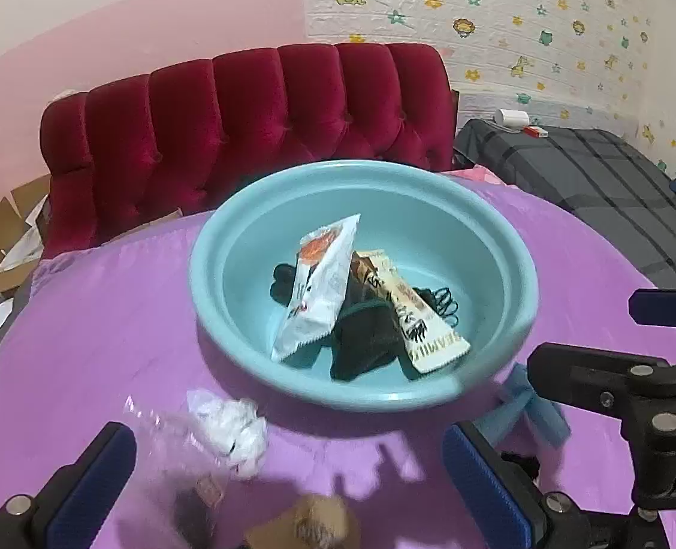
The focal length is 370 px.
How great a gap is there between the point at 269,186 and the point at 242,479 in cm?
25.9

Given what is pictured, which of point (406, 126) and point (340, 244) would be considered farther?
point (406, 126)

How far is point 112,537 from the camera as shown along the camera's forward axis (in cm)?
17.6

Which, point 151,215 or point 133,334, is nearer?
point 133,334

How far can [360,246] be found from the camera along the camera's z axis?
39.7 cm

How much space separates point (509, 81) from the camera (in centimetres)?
124.1

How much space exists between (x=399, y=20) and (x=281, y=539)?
1308mm

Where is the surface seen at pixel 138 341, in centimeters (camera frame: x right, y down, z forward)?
(-18.8, 6.1, 30.8)

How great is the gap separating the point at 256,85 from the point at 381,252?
74.0 cm

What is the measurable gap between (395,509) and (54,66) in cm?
127.1

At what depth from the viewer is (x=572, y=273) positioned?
38.6 centimetres

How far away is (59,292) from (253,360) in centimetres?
31.7

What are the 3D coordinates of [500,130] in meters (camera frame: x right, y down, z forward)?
(0.607, -0.534, 1.192)

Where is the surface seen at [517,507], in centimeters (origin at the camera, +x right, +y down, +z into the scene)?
(4.3, 5.1, 6.4)

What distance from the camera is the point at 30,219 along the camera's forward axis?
93.4 cm

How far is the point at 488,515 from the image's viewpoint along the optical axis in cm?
7.4

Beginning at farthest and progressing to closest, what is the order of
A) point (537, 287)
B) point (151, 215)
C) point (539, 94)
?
point (539, 94)
point (151, 215)
point (537, 287)

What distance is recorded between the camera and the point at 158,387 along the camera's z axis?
275mm

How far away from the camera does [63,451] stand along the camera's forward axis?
217 mm

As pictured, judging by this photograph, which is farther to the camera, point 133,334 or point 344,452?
point 133,334

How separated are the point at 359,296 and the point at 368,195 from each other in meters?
0.124

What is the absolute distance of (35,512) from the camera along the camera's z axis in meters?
0.046

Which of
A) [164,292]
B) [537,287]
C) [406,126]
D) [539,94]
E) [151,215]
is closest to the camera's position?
[537,287]
